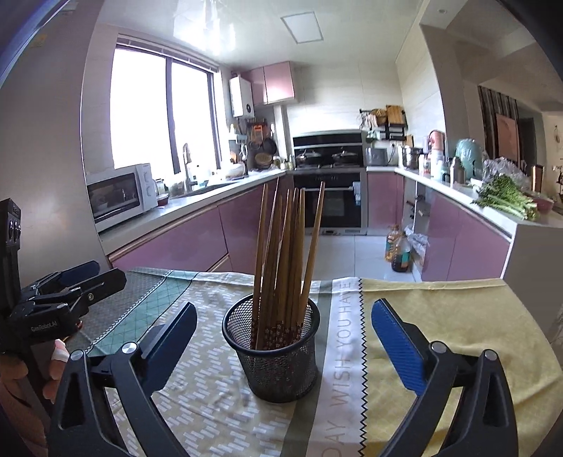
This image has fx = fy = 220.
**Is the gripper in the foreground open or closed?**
It is open.

**Which one is closer up, the chopstick holder @ 278,352 or the table @ 457,334? Tell me briefly.**
The chopstick holder is the nearer one.

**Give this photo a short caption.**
Gripper facing a mesh cup of chopsticks in a kitchen

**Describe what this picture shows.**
A black gripper with blue-tipped fingers faces a black mesh cup of wooden sticks on a cloth-covered table, with a kitchen with purple cabinets behind it.

